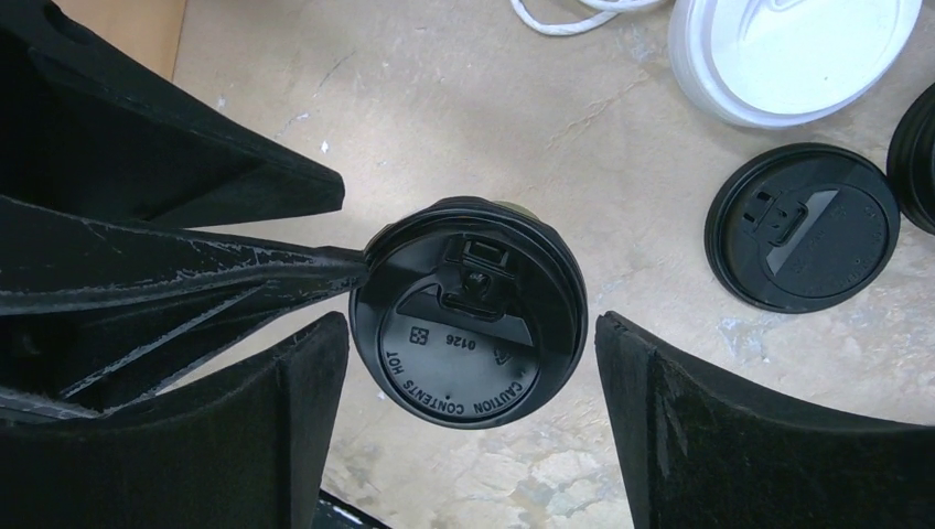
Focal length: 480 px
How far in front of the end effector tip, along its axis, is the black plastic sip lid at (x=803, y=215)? Estimated 8.9 cm.
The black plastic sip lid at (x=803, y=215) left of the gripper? No.
